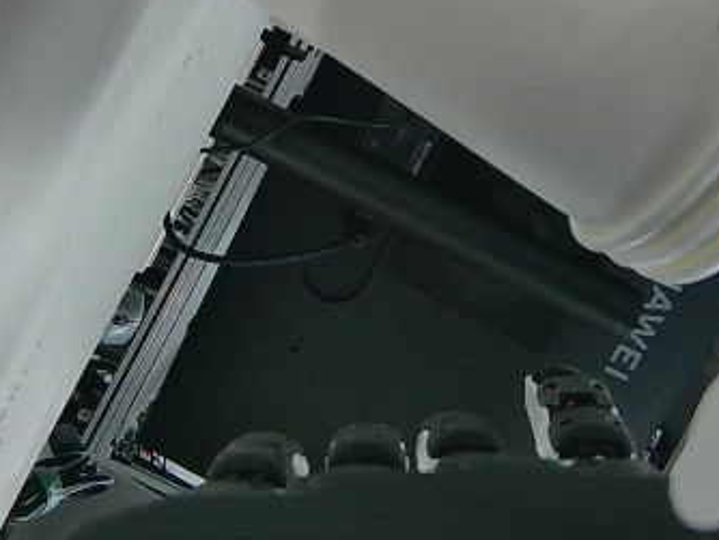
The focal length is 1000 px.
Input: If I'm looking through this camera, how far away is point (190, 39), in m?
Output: 0.305m.
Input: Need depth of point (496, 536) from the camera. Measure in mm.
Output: 88mm.
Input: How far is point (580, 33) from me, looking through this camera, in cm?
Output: 13.8cm.
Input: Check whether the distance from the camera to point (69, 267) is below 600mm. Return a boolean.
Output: True
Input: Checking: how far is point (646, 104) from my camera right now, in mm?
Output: 139mm.
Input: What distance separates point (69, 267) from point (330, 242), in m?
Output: 0.361m.
